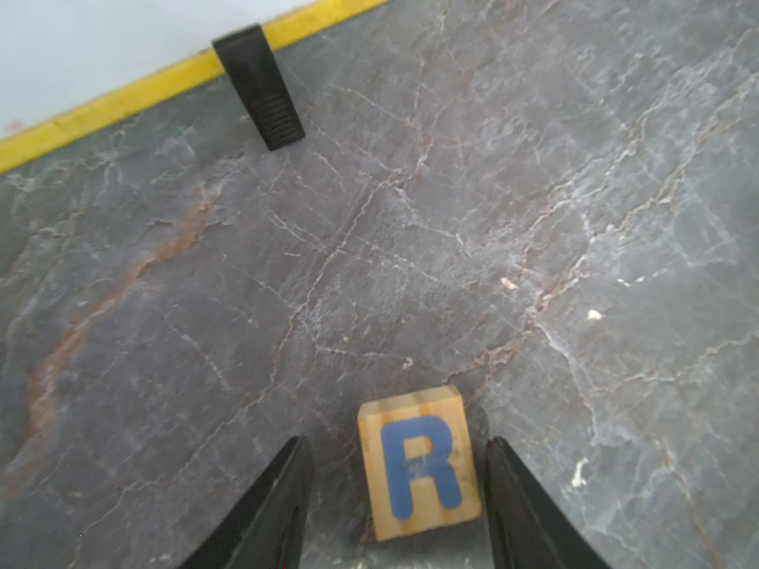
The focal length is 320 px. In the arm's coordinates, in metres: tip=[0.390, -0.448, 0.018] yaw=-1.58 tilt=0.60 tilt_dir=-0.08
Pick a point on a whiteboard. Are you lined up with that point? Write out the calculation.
Whiteboard: at (35, 59)
Spot straight below the gripper: (395, 457)
Offset right in the image ≈ -0.083 m
Offset up in the image ≈ 0.091 m
Image right, in the arm's axes = (cos(yaw), sin(yaw)) = (cos(-1.58), sin(-1.58)) = (-0.009, -1.000)
Image up, in the arm's axes = (-sin(yaw), cos(yaw)) = (1.000, -0.009)
Move = offset right · image right + offset up · image up = -0.083 · (-0.009, -1.000) + 0.091 · (1.000, -0.009) = (0.092, 0.082) m
New position = tip + move = (0.390, -0.448) + (0.092, 0.082) = (0.482, -0.366) m
Length of the move = √(0.092² + 0.082²) = 0.123 m
Lined up (within 0.02 m)? 0.123 ≥ 0.02, so no
